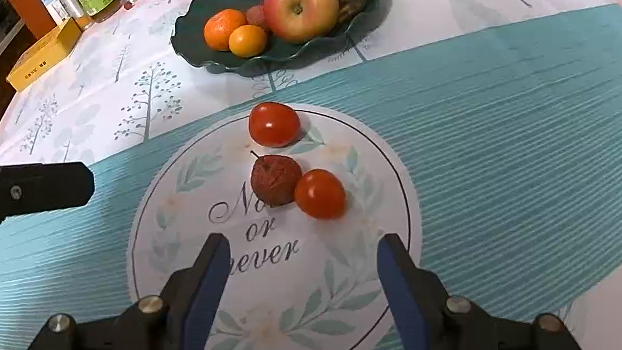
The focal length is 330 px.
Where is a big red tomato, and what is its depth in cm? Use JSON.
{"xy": [274, 123], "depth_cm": 22.0}
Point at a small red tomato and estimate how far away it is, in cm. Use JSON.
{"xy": [319, 193], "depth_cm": 18.2}
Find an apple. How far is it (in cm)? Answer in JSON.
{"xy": [301, 6], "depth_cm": 25.9}
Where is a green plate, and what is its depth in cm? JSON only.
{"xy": [195, 48], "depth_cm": 31.7}
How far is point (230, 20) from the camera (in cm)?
29.7
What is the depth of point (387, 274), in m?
0.101
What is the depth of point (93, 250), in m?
0.224
